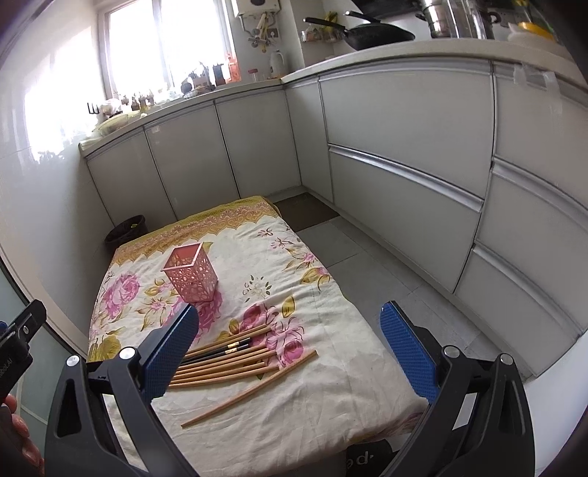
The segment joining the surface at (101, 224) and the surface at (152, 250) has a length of 25.5 in.
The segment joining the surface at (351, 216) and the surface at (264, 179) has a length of 23.0 in.
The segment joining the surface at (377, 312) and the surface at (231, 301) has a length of 19.6 in.
